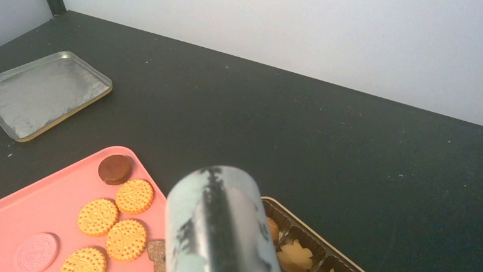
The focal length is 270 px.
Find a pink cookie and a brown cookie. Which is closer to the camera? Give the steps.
Pink cookie: pixel (34, 256), depth ≈ 30.2 cm
Brown cookie: pixel (114, 166), depth ≈ 37.5 cm
Depths: 30.2 < 37.5
Closer: pink cookie
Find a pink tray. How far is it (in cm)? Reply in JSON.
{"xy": [40, 209], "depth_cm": 34.5}
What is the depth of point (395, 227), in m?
0.349
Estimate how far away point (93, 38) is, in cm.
64.5
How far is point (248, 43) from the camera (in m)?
0.597
